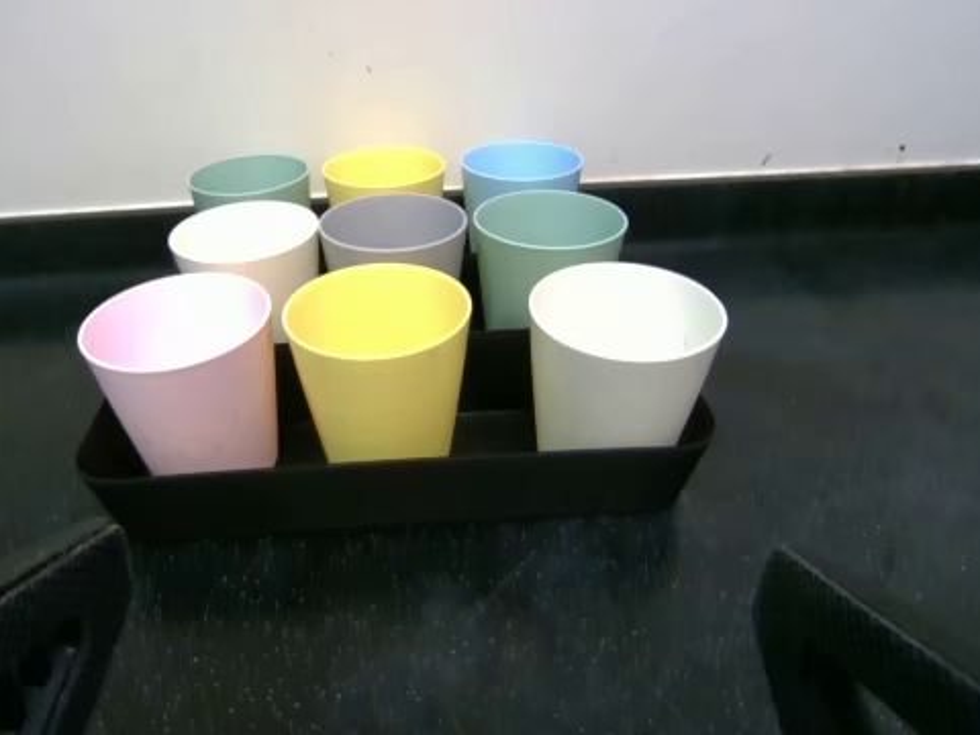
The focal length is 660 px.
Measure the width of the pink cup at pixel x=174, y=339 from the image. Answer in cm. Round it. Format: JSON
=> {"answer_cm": 7}
